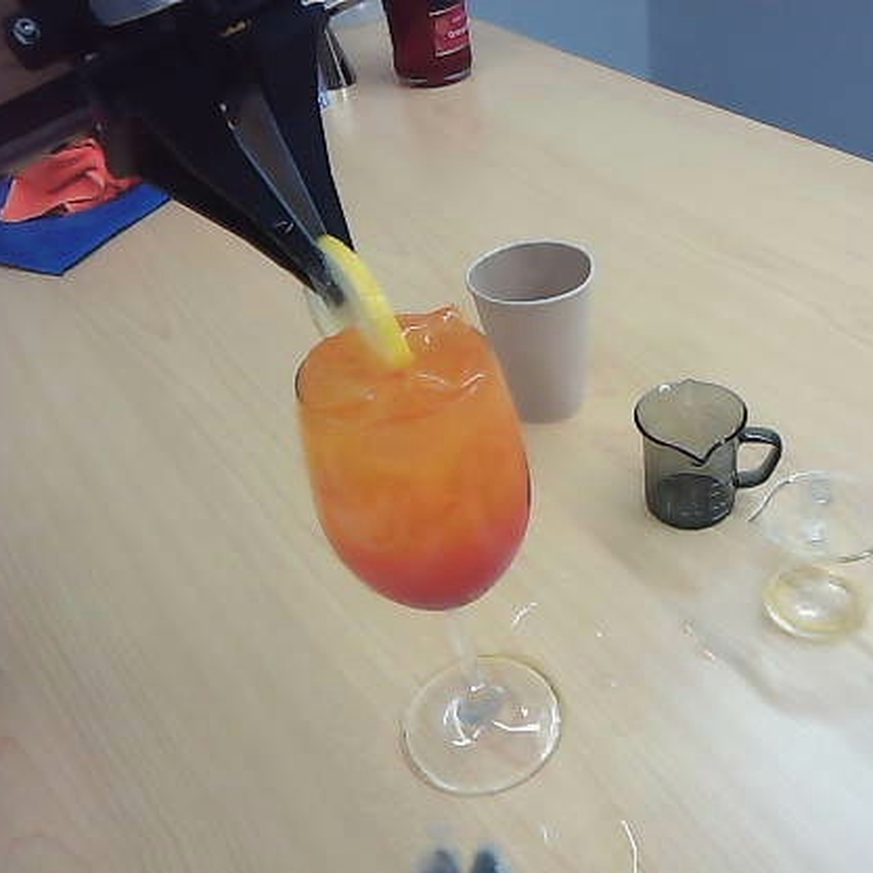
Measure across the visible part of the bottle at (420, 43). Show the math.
True size ≈ 8.5 cm
Edge pixels: (392, 43), (469, 43)
Size in pixels = 469 - 392 = 77 px
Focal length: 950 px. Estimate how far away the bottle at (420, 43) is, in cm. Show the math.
Distance = focal length · true size / size in pixels = 950 · 8.5 / 77 = 104.9 cm
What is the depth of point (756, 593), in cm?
48.9
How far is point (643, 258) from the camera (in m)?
0.75
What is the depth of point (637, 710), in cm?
44.3
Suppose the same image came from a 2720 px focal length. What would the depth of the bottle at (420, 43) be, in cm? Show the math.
Distance = focal length · true size / size in pixels = 2720 · 8.5 / 77 = 300.3 cm
